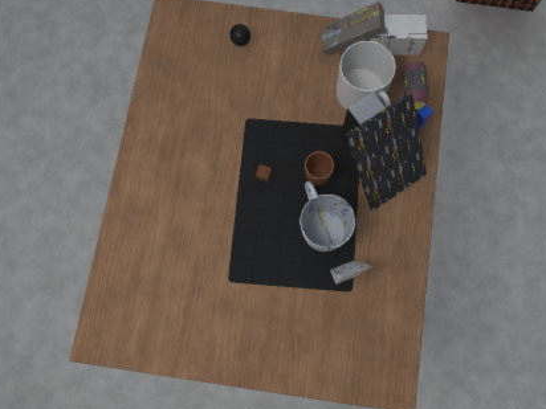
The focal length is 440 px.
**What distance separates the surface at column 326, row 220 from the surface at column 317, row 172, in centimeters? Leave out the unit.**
9.1

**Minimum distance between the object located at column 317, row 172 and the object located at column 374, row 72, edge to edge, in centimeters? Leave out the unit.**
11.8

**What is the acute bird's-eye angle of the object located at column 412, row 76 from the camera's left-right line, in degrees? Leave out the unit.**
89

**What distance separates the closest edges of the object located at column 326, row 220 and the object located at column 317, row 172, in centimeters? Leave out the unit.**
0.8

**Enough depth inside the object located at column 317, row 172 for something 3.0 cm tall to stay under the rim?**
yes

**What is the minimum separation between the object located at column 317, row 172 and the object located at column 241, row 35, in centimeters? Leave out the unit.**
27.0

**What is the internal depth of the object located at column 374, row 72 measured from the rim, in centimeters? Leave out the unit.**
8.6

